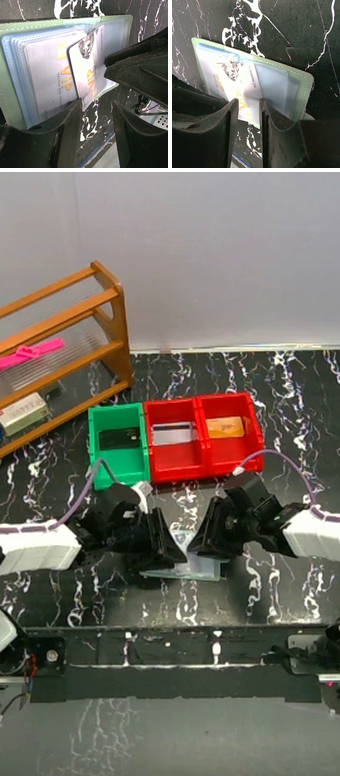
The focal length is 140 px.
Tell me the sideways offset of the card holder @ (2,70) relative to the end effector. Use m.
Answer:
0.058 m left
